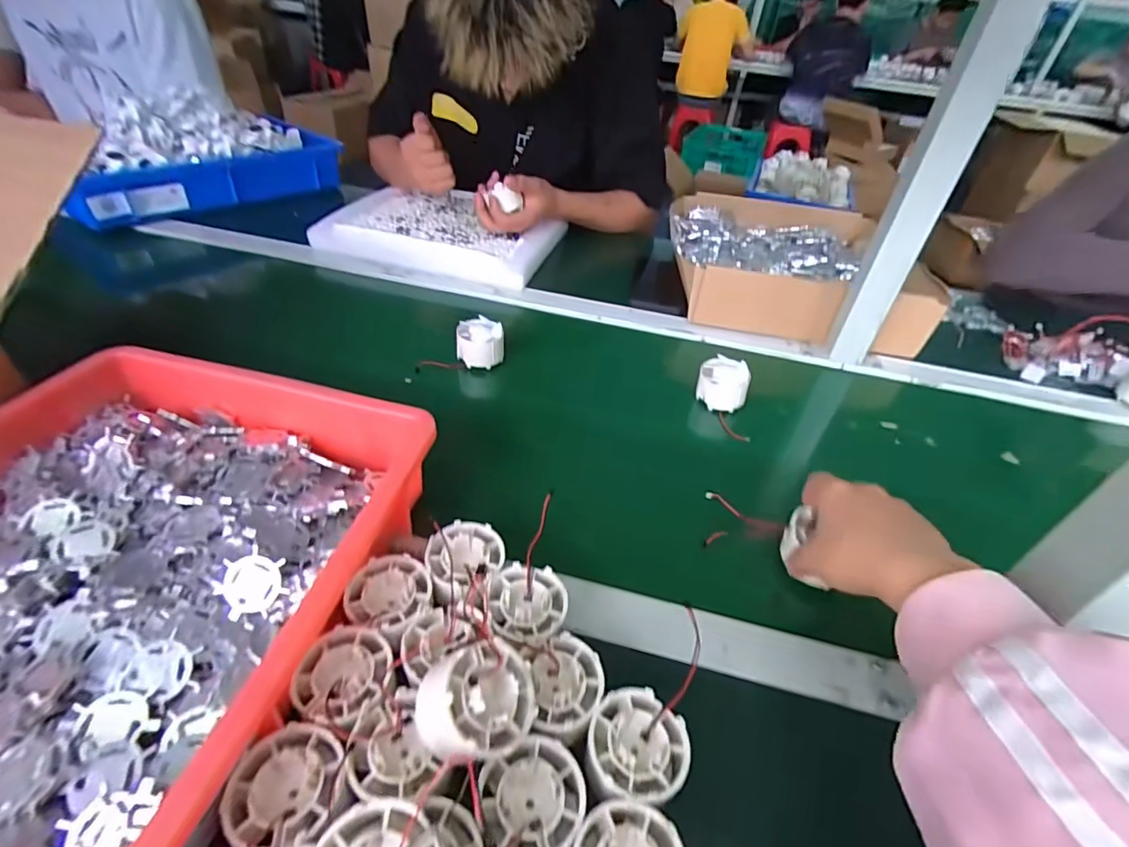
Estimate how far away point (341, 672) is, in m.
0.279
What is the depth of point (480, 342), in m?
0.567
